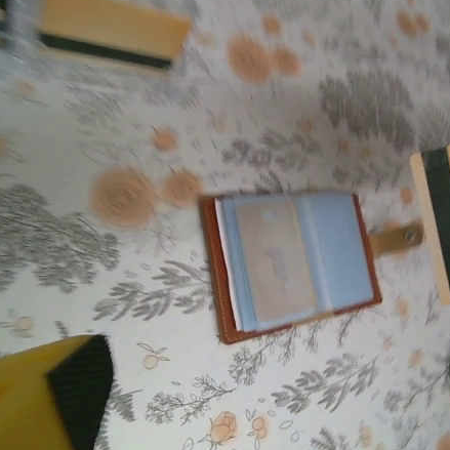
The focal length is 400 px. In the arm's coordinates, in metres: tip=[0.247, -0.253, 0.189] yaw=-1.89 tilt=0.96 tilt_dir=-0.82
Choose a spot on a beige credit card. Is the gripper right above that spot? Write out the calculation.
Beige credit card: at (281, 283)
Spot straight below the gripper: (109, 353)
Gap right in the picture ~ 0.113 m
Gap up in the picture ~ 0.047 m
Picture right, in the arm's axes = (cos(yaw), sin(yaw)) = (cos(-1.89), sin(-1.89)) = (-0.314, -0.949)
Picture up, in the arm's axes = (-sin(yaw), cos(yaw)) = (0.949, -0.314)
Move = gap right * picture right + gap up * picture up = 0.113 * (-0.314, -0.949) + 0.047 * (0.949, -0.314) = (0.009, -0.122) m
Goal = tip + move = (0.247, -0.253) + (0.009, -0.122) = (0.256, -0.375) m
Distance to move = sqrt(0.009**2 + (-0.122)**2) = 0.122 m
Lined up (within 0.02 m)? 0.122 >= 0.02, so no
